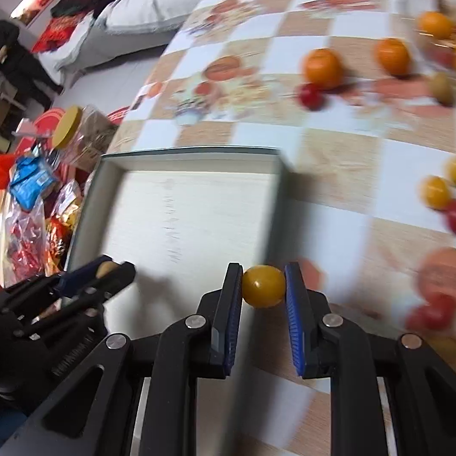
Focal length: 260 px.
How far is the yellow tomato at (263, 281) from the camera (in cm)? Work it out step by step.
Actual size ≈ 1.9 cm
Edges: (263, 265), (263, 308)
Size in the image = 308 − 265 = 43 px
Depth = focal length × actual size ÷ size in the image = 260 × 1.9 ÷ 43 = 11.5 cm
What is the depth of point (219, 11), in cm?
33.5
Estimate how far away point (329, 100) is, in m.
0.211
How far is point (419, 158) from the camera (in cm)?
16.9
